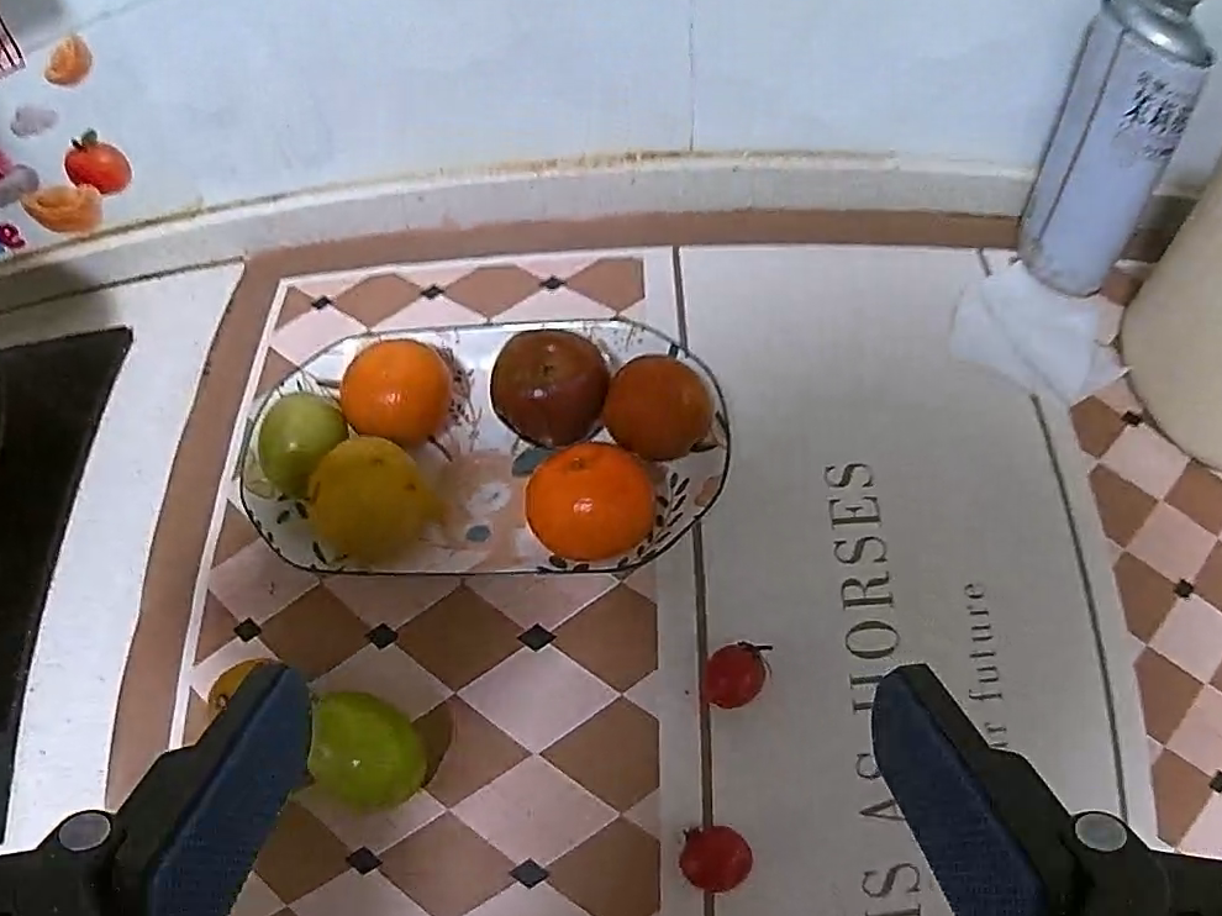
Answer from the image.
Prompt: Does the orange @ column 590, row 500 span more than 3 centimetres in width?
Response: Yes.

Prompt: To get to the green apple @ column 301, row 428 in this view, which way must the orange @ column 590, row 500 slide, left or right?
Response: Left.

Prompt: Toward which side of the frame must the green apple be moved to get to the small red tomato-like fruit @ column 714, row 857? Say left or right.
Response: Right.

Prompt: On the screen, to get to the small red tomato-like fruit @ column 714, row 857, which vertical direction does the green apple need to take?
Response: Down.

